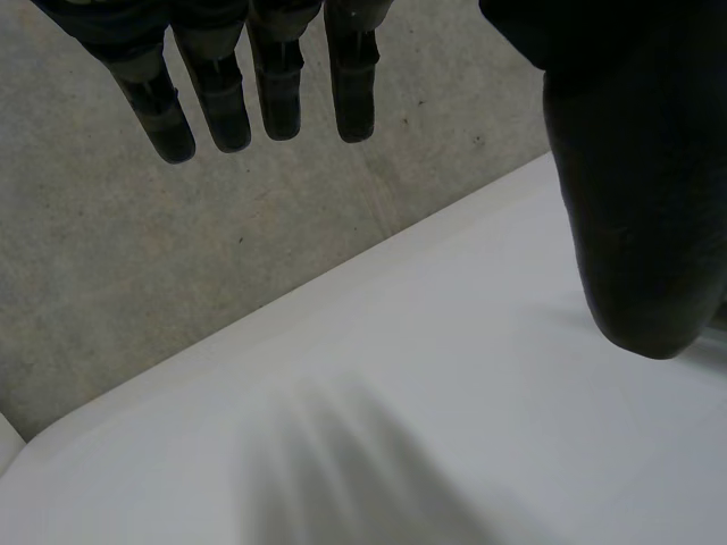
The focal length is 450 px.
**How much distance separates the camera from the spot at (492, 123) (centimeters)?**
About 75.1 cm from the camera.

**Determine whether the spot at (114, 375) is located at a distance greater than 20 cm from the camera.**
Yes.

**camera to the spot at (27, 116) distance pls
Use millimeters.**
Approximately 526 mm.

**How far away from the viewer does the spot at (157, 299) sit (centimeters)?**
60.4 cm.

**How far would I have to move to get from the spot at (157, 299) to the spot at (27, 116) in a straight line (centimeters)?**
Looks like 26.4 cm.

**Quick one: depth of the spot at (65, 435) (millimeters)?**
Roughly 511 mm from the viewpoint.

